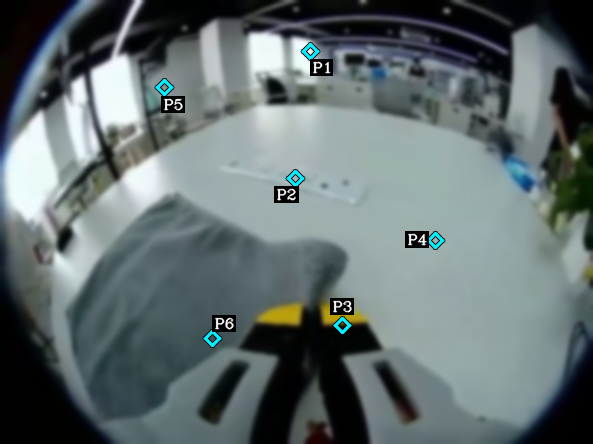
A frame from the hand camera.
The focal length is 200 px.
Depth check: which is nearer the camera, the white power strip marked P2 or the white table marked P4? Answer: the white table
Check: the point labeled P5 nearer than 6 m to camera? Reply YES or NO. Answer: YES
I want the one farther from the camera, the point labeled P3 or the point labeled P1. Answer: the point labeled P1
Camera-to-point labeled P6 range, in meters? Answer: 0.125 m
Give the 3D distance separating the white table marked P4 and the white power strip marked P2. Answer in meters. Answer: 0.225 m
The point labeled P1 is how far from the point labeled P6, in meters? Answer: 6.960 m
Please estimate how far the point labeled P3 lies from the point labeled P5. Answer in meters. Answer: 5.061 m
